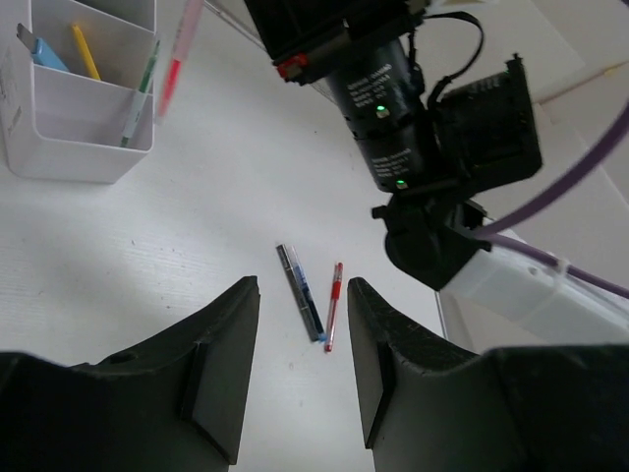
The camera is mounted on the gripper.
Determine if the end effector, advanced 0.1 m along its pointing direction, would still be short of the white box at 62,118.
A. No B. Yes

B.

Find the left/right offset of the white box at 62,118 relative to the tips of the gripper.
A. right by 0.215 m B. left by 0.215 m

B.

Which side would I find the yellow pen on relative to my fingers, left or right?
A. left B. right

A.

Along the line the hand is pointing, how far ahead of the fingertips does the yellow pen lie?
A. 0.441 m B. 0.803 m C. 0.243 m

C.

